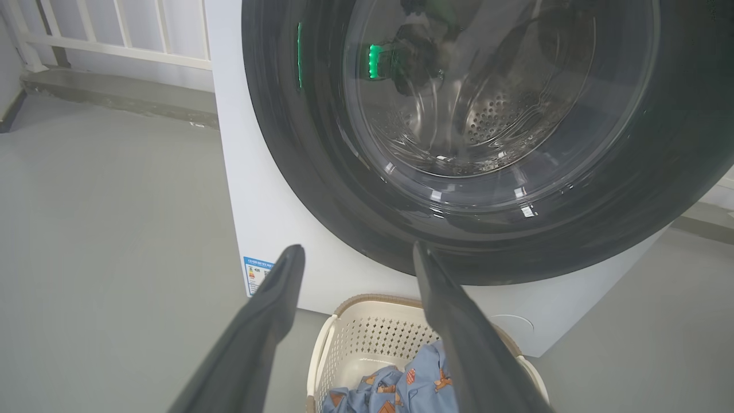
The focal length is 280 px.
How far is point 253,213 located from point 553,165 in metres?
0.397

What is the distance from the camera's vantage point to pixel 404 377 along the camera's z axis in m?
0.408

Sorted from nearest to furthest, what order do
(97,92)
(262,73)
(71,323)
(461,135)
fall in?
(262,73)
(461,135)
(71,323)
(97,92)

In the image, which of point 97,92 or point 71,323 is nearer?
point 71,323

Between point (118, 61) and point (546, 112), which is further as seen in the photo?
point (118, 61)

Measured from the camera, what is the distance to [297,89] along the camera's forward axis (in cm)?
29.0

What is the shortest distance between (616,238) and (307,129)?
1.174ft

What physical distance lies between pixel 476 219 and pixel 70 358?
2.148 ft

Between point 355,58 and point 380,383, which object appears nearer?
point 355,58

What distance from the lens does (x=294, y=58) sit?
274 millimetres

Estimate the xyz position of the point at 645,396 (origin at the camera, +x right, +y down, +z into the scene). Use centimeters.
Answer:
(53.4, 37.2, 49.7)

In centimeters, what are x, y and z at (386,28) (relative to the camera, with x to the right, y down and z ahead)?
(2.2, -17.4, 28.4)

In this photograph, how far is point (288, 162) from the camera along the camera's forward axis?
32.4cm

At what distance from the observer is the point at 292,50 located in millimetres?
270

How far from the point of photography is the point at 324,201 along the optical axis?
348 millimetres

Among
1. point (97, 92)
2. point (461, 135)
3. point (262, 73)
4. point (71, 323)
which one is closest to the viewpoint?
point (262, 73)

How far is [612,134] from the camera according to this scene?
0.271m

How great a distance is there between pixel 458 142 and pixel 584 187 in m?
0.143

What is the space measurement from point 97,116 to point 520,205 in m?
1.479

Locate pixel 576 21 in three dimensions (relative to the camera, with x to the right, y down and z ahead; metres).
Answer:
(0.196, -0.166, 0.252)

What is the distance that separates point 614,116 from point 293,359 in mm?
555

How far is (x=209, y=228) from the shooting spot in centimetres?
70.3

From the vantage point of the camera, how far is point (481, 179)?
1.180 feet
